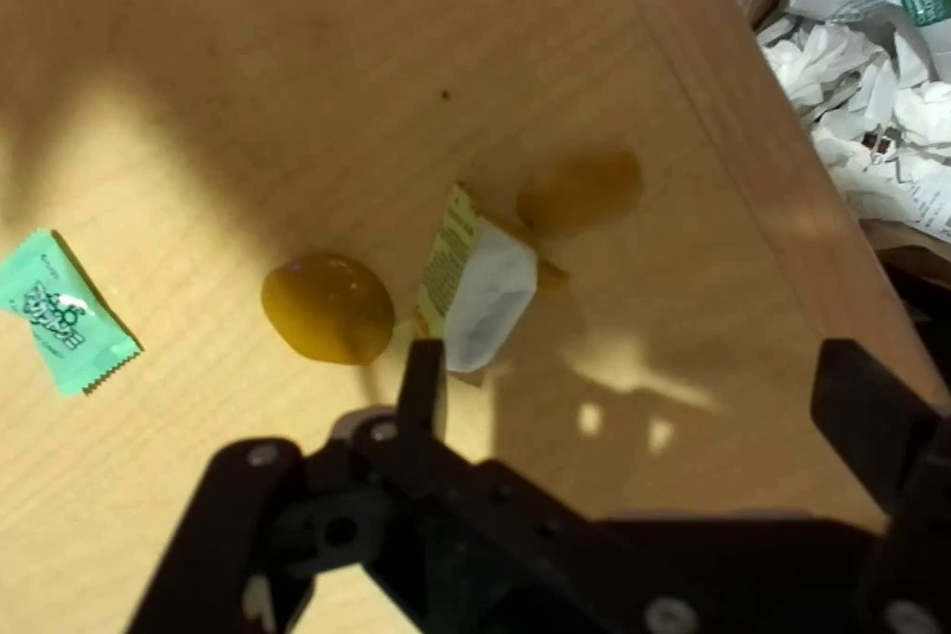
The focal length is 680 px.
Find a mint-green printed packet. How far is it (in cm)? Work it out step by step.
Position in the image: (62, 313)
Edges: (10, 253), (107, 378)
Apparent size = sqrt((107 - 10)^2 + (378 - 253)^2) = 158 px
Physical size: about 5.9 cm
Distance from the camera = focal length * physical size / apparent size = 680 * 5.9 / 158 = 25.4 cm
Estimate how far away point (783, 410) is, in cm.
20.6
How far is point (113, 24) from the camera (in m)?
0.237
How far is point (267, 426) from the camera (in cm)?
25.4
